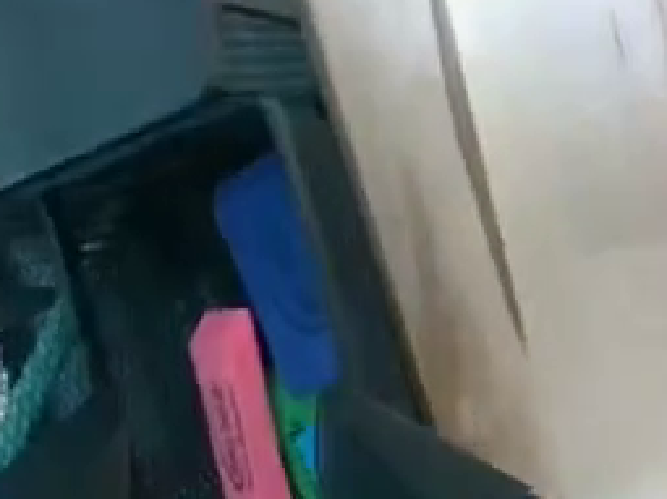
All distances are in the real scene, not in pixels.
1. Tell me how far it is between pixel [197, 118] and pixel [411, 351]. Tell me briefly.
They're about 8 centimetres apart.
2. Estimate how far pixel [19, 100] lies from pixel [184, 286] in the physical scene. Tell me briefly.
Straight line: 7 centimetres.
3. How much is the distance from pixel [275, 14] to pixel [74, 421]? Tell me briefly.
Around 10 centimetres.
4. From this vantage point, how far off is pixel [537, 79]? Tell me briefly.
Approximately 18 centimetres.
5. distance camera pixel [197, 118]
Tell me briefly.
14 centimetres.
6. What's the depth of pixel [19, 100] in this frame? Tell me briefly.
It's about 22 centimetres away.
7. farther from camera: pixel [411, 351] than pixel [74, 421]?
yes
